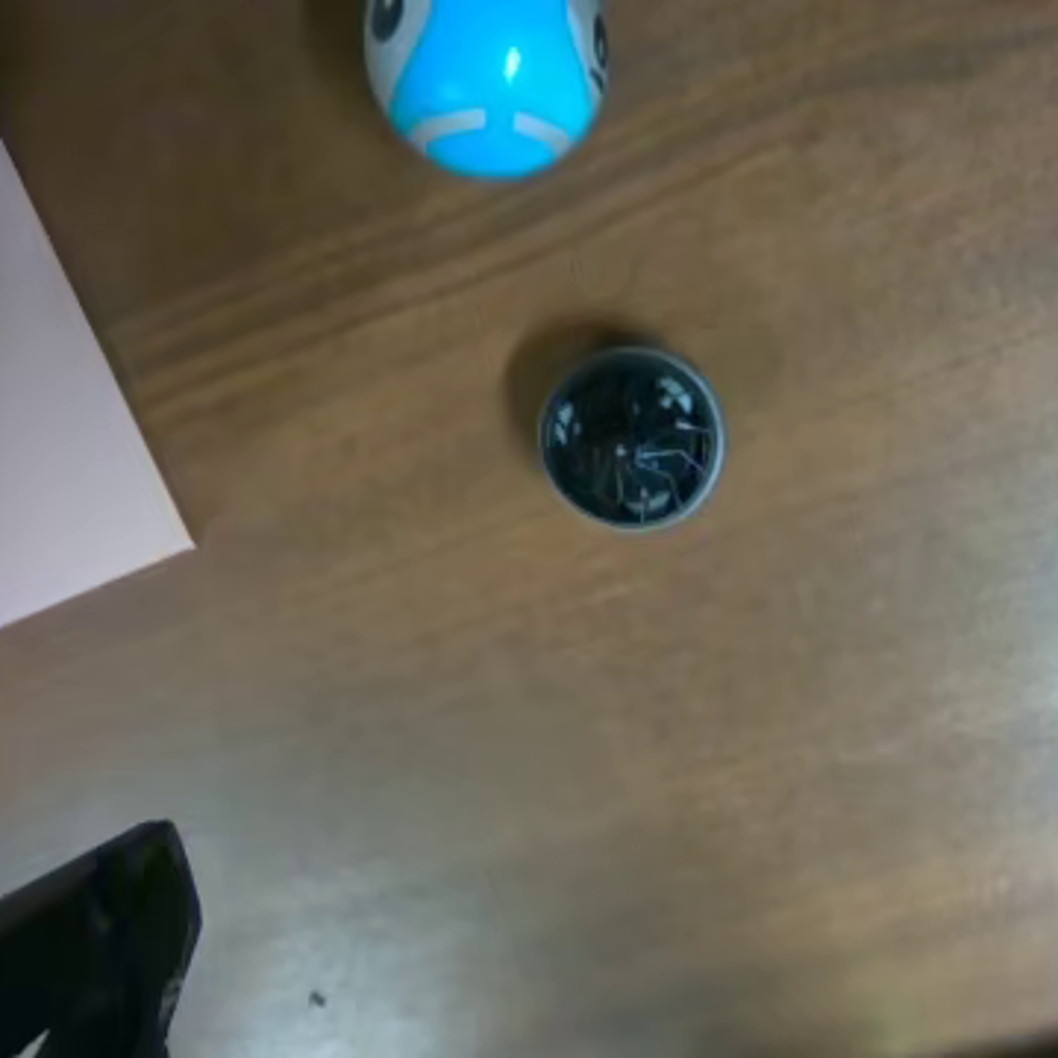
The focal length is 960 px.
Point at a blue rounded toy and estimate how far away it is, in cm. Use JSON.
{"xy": [489, 69], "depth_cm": 21.9}
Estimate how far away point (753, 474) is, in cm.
29.0
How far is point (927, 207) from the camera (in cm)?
26.6
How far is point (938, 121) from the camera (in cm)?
26.0
